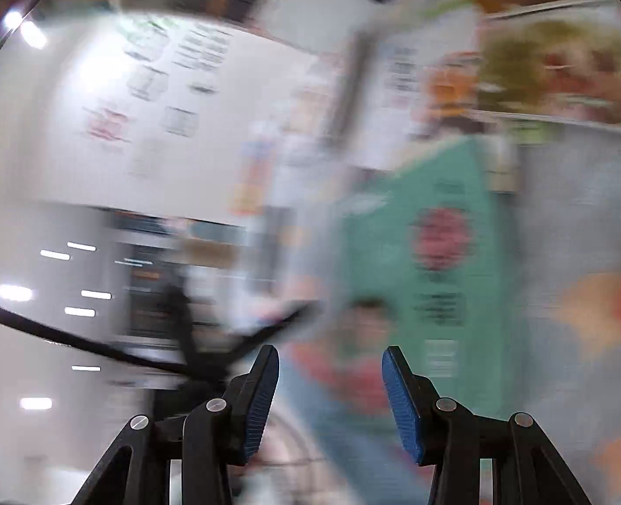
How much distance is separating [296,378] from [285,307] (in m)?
0.110

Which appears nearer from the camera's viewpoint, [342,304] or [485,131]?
[485,131]

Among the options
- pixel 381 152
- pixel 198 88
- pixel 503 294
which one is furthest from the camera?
pixel 198 88

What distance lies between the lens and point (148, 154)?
4.405ft

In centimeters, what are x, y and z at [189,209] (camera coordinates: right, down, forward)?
(-74.2, -27.5, 153.4)

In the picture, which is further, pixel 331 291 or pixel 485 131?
pixel 331 291

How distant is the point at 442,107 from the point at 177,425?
0.262 m

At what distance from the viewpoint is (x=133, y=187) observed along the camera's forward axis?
136.3cm

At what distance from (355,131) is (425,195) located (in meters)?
0.156

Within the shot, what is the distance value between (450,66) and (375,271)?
210 mm

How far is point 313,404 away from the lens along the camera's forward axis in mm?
303

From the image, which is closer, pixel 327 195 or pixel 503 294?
pixel 503 294

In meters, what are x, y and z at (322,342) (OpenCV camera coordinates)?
(0.013, 0.106, 0.309)

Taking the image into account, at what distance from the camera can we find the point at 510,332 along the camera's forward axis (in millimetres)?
125

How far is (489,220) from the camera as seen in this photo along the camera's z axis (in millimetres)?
151

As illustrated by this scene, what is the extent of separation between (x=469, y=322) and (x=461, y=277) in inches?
1.24

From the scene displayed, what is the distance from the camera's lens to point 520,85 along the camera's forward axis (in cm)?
11.5

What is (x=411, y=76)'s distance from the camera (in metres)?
0.221

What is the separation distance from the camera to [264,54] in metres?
1.440

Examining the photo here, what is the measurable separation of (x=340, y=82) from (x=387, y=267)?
297 millimetres

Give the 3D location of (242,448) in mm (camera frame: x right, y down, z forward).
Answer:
(-20, 55, 60)

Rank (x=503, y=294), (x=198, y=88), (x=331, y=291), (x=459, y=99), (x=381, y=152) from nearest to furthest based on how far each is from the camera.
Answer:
(x=503, y=294), (x=459, y=99), (x=381, y=152), (x=331, y=291), (x=198, y=88)

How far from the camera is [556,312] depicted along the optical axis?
0.100 metres
